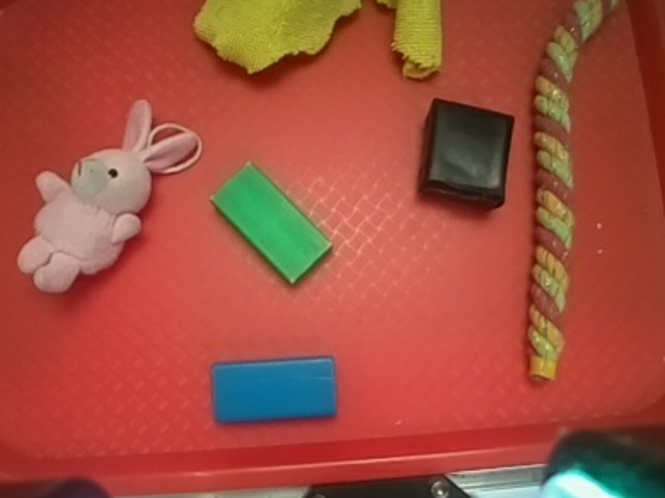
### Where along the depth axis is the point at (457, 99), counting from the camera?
32.1 centimeters

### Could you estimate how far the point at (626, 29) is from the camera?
33.1 centimeters

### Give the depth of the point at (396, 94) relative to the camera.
32.0 centimeters

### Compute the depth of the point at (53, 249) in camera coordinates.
27.8 centimeters

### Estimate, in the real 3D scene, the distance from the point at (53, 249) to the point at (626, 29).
34.0 centimeters

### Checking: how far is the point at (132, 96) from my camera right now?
31.6 centimeters

